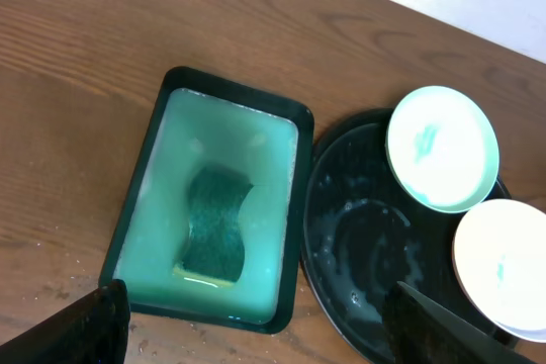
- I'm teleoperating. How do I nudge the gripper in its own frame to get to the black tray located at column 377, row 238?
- Right 15.5 centimetres / down 17.8 centimetres / forward 27.7 centimetres.
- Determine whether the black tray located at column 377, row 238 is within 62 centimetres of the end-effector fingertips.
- Yes.
